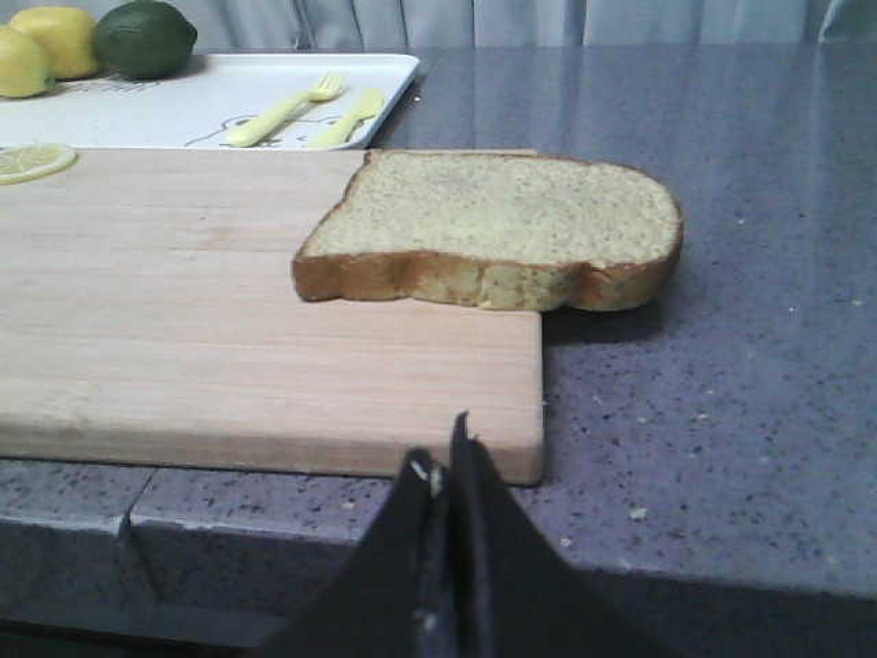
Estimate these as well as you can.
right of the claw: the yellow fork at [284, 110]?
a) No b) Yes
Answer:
a
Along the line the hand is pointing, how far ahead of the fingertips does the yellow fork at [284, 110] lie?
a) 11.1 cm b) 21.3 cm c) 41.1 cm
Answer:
c
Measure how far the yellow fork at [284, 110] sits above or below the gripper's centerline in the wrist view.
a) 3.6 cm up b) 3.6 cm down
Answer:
a
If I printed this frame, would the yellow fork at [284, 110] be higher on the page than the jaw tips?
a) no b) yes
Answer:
b
